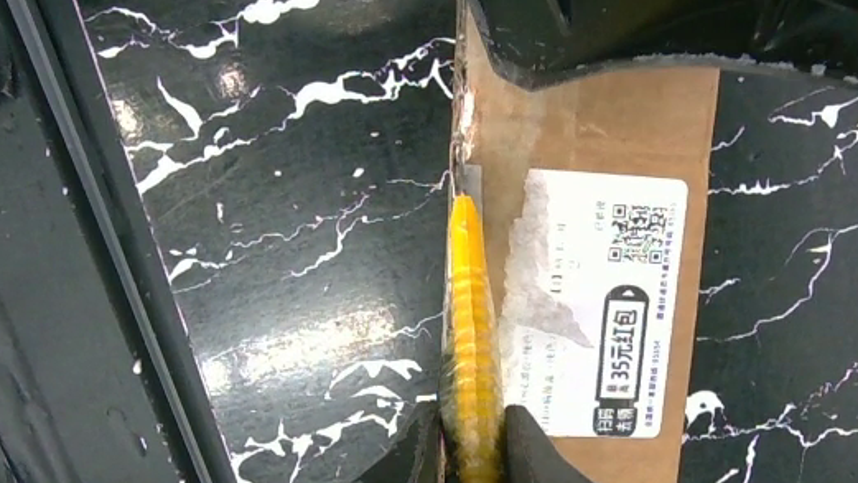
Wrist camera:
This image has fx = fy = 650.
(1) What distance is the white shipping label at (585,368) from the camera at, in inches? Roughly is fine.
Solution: Looks like 7 inches.
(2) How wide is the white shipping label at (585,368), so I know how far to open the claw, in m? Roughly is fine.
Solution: It's about 0.05 meters across.
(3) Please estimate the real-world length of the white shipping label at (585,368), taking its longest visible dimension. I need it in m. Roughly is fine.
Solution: It's 0.07 meters long.
